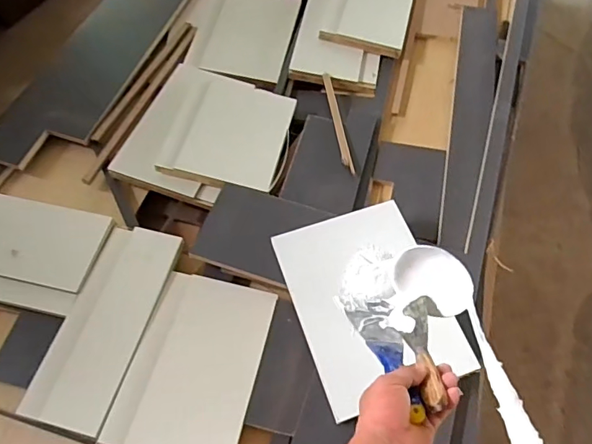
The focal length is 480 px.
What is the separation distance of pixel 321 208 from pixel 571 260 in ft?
3.273

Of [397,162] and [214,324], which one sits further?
[397,162]

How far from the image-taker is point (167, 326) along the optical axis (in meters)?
0.913

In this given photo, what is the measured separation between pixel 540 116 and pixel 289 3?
102.5cm

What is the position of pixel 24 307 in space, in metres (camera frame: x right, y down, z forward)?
(-0.520, 0.163, 0.918)

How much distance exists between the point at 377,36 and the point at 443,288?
88.7cm

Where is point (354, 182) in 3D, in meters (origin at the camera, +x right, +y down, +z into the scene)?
(0.132, -0.088, 1.076)

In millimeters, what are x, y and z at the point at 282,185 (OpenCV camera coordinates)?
(-29, -82, 1074)

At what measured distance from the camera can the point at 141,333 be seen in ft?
2.946

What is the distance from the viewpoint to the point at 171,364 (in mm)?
873

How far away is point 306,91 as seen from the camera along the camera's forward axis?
1.301 m

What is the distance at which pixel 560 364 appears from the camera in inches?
53.35

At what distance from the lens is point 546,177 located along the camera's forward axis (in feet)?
5.619

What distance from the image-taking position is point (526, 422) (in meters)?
0.492

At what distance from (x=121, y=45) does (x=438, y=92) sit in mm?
938

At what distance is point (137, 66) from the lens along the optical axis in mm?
1326

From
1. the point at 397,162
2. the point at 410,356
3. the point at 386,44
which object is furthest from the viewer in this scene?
the point at 386,44

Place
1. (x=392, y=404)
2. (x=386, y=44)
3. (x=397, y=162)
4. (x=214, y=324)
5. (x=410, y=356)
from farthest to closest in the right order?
(x=386, y=44)
(x=397, y=162)
(x=214, y=324)
(x=410, y=356)
(x=392, y=404)

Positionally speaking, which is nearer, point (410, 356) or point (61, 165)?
point (410, 356)

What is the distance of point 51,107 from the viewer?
1309 millimetres

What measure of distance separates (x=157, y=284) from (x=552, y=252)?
4.239 feet

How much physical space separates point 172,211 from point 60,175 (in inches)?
10.85

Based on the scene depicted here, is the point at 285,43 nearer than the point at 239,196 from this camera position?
No
